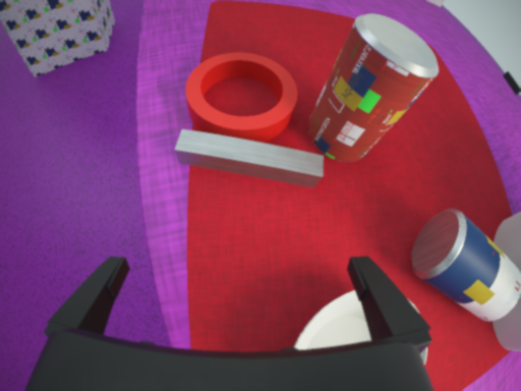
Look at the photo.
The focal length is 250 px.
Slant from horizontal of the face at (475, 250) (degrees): 11
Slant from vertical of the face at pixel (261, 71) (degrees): 1
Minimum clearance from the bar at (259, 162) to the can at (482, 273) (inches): 4
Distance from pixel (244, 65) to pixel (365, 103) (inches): 5
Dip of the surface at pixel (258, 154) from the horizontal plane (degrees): 0
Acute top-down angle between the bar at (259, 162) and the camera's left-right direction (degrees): 8
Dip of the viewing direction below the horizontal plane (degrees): 68
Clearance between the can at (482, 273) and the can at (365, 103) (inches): 3
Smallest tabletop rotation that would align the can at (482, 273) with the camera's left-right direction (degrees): 31
